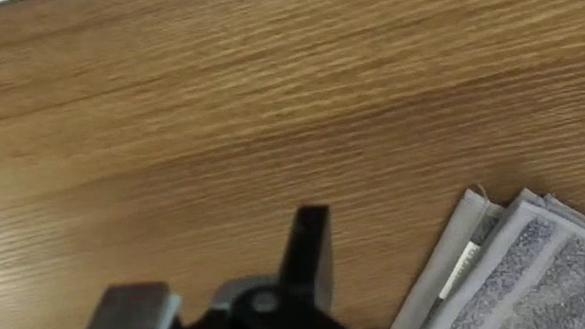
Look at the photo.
| true distance pixel (x=8, y=33) to pixel (x=429, y=85) | 234 millimeters |
| pixel (x=373, y=77) camera depth | 387 millimeters |
| distance from camera to pixel (x=8, y=33) | 413 millimeters |
| measured distance pixel (x=373, y=77) to pixel (x=323, y=108) | 33 millimeters |
| camera depth of pixel (x=97, y=122) | 419 millimeters |
| pixel (x=414, y=179) z distance from camera | 400 millimeters |
| pixel (x=429, y=85) camera range | 384 millimeters |
